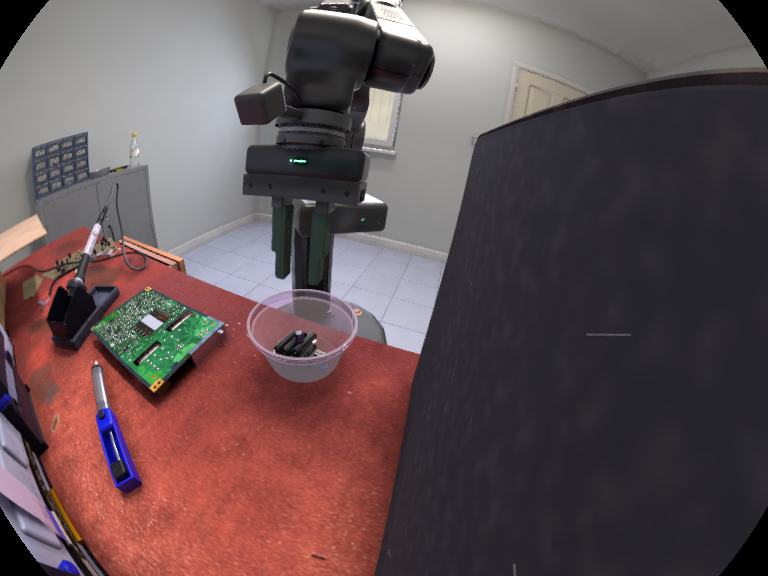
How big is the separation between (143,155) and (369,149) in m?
1.928

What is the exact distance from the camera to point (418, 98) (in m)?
1.895

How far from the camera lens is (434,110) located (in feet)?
6.286

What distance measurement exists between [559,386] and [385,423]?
0.247m

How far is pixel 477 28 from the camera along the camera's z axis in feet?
4.642

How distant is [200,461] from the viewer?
166 millimetres

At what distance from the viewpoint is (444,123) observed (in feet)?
6.402

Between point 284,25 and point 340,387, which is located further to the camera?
point 284,25

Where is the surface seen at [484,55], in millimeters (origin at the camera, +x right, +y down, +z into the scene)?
(857, -1983, 1542)

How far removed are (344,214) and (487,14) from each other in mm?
2497

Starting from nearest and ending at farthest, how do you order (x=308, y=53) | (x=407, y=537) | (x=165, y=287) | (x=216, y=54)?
1. (x=407, y=537)
2. (x=308, y=53)
3. (x=165, y=287)
4. (x=216, y=54)

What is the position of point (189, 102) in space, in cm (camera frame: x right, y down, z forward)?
(-161.1, -153.7, 140.1)

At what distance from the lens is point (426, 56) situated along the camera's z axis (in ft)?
0.566

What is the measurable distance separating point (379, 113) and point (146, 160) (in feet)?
10.885

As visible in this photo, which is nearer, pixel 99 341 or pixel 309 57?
pixel 309 57

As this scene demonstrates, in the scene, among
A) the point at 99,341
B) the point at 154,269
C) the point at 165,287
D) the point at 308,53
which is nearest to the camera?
the point at 308,53

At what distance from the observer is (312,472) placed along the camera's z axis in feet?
0.624

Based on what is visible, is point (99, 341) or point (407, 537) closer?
point (407, 537)

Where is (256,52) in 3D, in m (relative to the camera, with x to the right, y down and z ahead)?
(-1.315, -2.430, 1.753)

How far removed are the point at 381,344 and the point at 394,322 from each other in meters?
1.286

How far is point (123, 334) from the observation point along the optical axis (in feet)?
0.762

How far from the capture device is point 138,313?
27.2 centimetres

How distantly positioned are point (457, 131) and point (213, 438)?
2.443 metres
